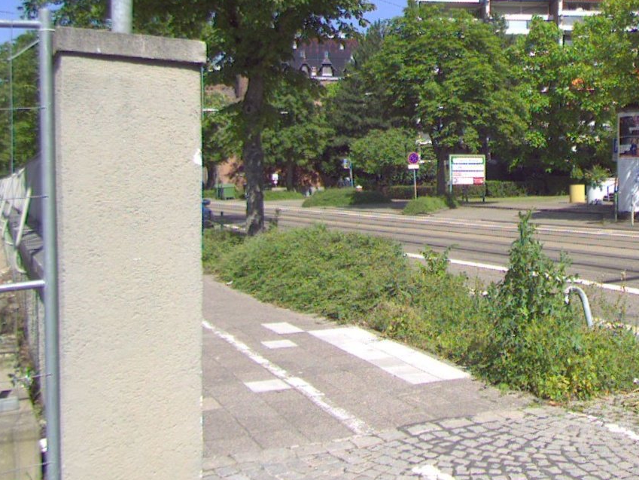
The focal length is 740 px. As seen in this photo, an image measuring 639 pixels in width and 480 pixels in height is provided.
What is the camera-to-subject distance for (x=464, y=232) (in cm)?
2038

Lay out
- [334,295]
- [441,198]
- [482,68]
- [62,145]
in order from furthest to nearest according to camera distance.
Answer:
[441,198] > [482,68] > [334,295] > [62,145]

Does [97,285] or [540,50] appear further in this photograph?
[540,50]

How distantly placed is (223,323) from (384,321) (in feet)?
5.64

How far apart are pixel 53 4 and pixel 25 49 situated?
83.0ft

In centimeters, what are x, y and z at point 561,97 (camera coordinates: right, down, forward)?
(1732, -982, 5095)

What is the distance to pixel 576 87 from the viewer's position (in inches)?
1723

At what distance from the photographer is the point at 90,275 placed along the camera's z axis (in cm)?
279

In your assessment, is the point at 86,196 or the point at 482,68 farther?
the point at 482,68

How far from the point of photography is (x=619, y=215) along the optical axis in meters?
25.8

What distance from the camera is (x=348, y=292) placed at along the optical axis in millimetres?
8825

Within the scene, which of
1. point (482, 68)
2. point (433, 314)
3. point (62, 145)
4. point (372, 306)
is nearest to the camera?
point (62, 145)

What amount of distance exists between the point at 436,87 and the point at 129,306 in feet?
98.1

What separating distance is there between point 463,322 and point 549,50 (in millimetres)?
41880

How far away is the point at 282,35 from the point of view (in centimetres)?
1406

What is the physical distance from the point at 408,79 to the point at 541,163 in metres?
14.7

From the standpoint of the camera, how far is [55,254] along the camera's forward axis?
108 inches

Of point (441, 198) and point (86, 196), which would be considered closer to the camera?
point (86, 196)

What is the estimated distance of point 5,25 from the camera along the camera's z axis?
9.11 feet

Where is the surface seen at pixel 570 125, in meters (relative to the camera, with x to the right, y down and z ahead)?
(16.08, -7.04, 45.58)

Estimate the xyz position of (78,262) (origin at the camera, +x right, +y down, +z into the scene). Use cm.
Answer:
(-82, 7, 278)

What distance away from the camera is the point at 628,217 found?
2388 cm

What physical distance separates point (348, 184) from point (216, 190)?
25132mm
